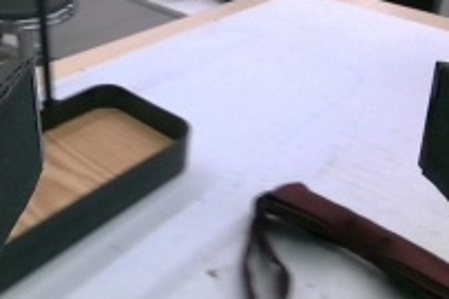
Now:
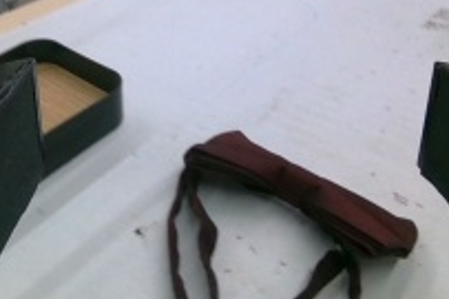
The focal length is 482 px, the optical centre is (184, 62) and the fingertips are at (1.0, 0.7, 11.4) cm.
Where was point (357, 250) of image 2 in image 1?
out of view
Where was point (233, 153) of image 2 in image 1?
[302, 202]
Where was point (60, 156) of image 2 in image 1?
[130, 196]
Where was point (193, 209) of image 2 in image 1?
[265, 253]
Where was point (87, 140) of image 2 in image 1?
[155, 183]
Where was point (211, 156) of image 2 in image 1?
[282, 202]
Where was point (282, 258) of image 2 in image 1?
out of view
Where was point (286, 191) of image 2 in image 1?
[356, 242]
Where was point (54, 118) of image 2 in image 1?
[123, 160]
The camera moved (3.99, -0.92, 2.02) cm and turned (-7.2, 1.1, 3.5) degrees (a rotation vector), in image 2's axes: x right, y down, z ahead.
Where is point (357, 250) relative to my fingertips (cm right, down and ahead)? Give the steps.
In image 1: out of view, so can't triangulate
Depth: about 22.0 cm
Right of the camera: about 8.0 cm
Down from the camera: about 8.7 cm
Offset = (right, down, depth) - fingertips = (8.0, 8.7, 22.0) - (1.0, 0.7, 11.4) = (7.0, 8.0, 10.6) cm
Between the fingers? no
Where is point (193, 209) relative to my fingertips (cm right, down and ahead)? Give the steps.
In image 1: (265, 253)
Lens distortion: small
With the camera's turn undone = (265, 253) rotated by (7.2, -1.1, -3.5) degrees = (262, 181)
Disparity in x = 262 - 193 = 69 px
Pixels from centre = 262 - 184 = 78 px
Depth = (focal length * move right - pixels from centre * move ahead) / disparity = (482 * 3.99 - 78 * 2.02) / 69 = (1923.18 - 157.56) / 69 = 1765.62 / 69 = 25.6 cm
Right of the camera = (x - centre x) * depth / focal length = (193 - 184) * 25.6 / 482 = 0.5 cm
Down from the camera = (y - centre y) * depth / focal length = (209 - 62) * 25.6 / 482 = 7.8 cm
Offset = (right, down, depth) - fingertips = (0.5, 7.8, 25.6) - (1.0, 0.7, 11.4) = (-0.5, 7.1, 14.2) cm
Between the fingers? no
